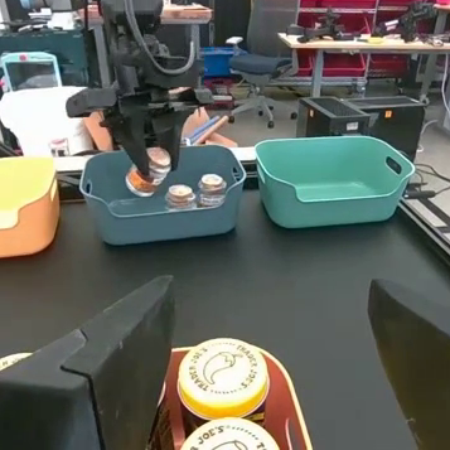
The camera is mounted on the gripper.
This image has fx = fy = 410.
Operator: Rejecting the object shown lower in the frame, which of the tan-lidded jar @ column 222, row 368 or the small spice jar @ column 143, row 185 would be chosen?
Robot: the small spice jar
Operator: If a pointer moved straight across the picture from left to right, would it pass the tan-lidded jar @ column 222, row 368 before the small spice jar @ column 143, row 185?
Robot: no
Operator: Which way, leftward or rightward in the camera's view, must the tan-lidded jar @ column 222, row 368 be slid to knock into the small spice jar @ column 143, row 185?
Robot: leftward
